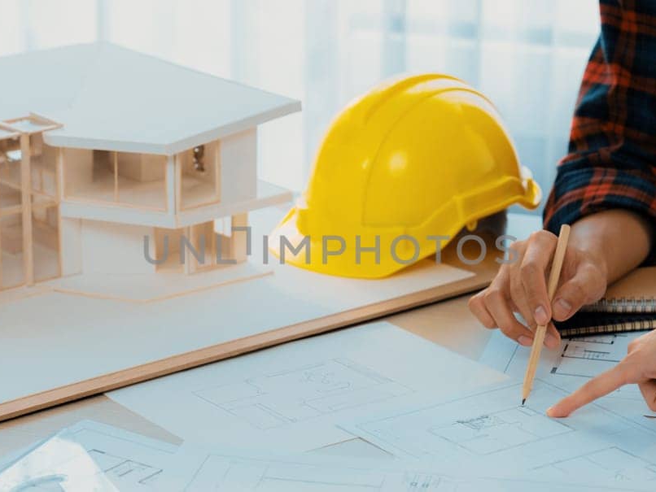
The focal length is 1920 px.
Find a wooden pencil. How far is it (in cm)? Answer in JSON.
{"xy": [549, 302], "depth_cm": 159.7}
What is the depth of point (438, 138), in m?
1.815
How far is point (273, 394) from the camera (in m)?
1.540
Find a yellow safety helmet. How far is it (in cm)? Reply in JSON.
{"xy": [401, 179], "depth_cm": 180.4}
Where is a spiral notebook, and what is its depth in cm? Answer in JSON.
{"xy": [642, 301], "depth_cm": 167.8}
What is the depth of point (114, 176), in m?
1.784
